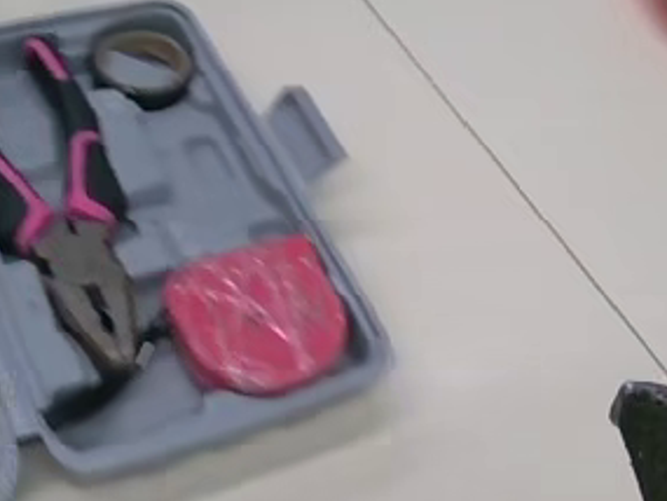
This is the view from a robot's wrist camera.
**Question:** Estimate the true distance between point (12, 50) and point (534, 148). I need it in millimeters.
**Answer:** 228 mm

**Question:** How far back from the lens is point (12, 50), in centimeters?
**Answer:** 36.7 cm

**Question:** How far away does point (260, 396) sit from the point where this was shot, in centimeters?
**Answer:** 29.0 cm

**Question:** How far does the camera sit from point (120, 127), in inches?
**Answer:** 13.8 in

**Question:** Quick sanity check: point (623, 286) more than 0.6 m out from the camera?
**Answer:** No

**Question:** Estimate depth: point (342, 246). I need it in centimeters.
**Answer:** 36.1 cm

